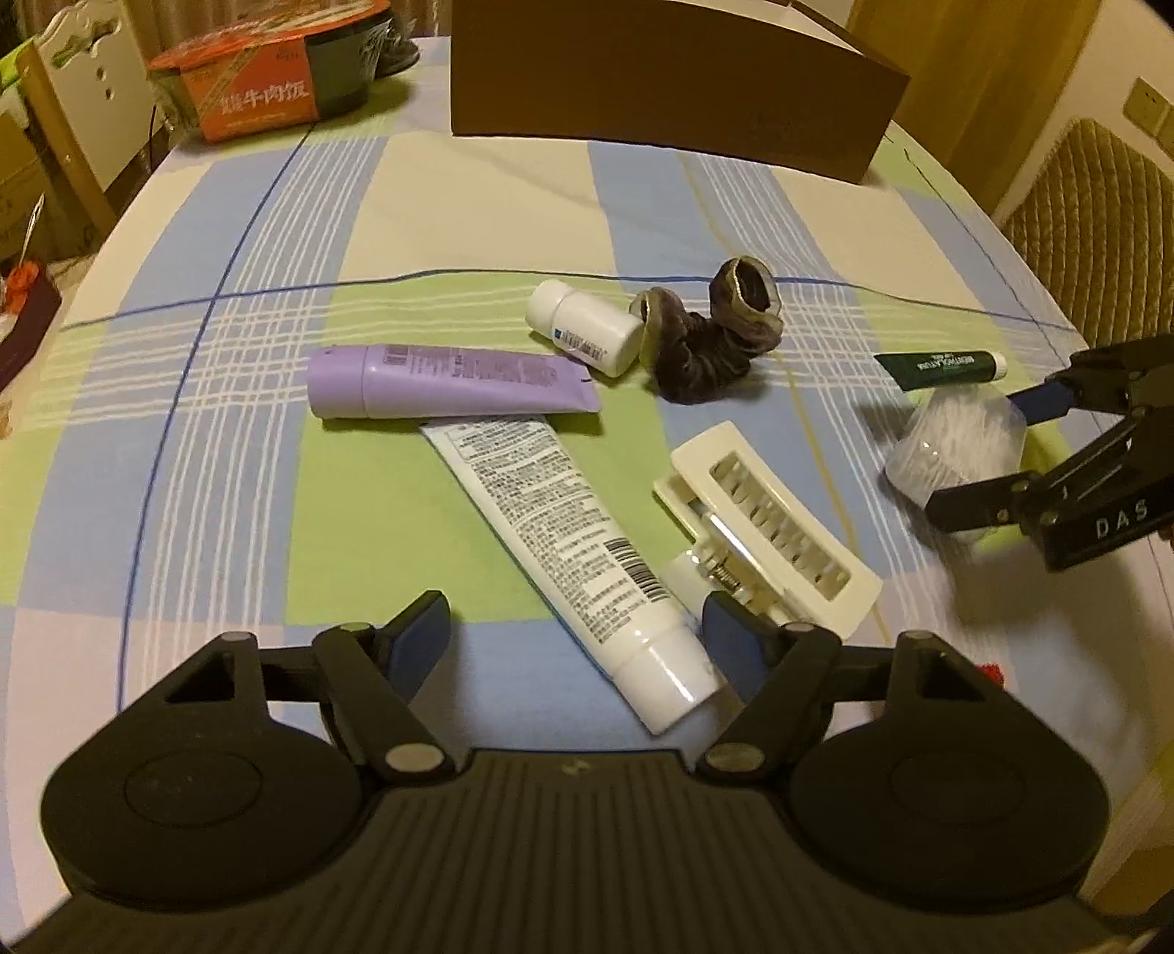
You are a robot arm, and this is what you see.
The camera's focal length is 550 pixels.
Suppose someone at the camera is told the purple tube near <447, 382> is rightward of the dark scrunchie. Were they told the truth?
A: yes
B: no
B

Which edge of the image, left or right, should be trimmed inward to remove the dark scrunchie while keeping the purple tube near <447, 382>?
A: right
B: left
A

